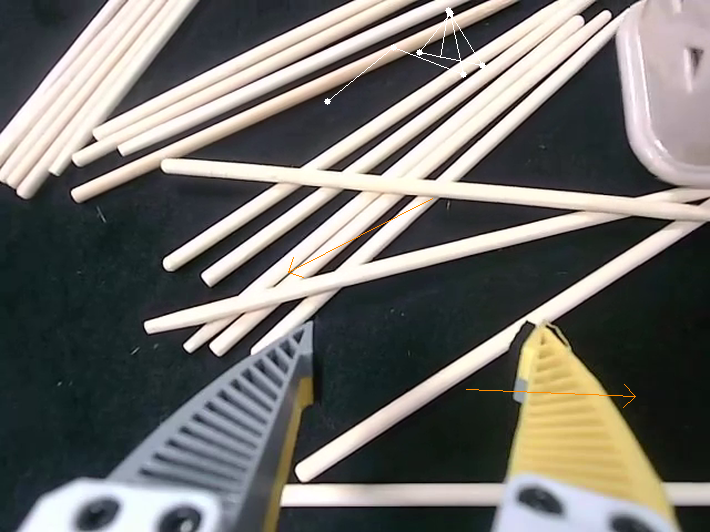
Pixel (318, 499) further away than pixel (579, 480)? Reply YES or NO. YES
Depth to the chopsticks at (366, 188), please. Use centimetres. Somewhere near 17.8 cm.
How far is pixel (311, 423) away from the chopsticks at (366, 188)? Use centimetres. Approximately 8.2 cm.
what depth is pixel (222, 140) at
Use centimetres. About 19.3 cm.
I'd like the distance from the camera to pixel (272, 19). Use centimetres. Pixel (272, 19) sits about 20.8 cm away.
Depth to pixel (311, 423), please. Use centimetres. Roughly 16.2 cm from the viewpoint.
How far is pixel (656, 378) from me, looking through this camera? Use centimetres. Maybe 15.9 cm.
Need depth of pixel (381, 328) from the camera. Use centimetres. Somewhere near 16.8 cm.
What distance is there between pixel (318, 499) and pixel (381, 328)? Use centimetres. About 5.6 cm, straight-line.
